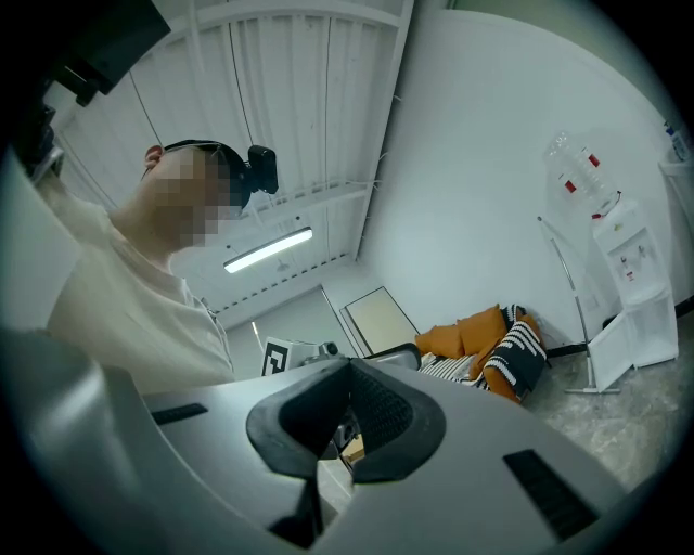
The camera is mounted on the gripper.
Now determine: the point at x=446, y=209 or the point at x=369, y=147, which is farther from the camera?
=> The point at x=369, y=147.
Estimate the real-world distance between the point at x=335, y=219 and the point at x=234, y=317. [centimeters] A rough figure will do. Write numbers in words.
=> Two hundred eighty-six centimetres.
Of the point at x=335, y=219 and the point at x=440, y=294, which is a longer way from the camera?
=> The point at x=335, y=219.
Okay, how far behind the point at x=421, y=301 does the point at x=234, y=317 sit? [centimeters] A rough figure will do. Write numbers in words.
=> Sixty-six centimetres.
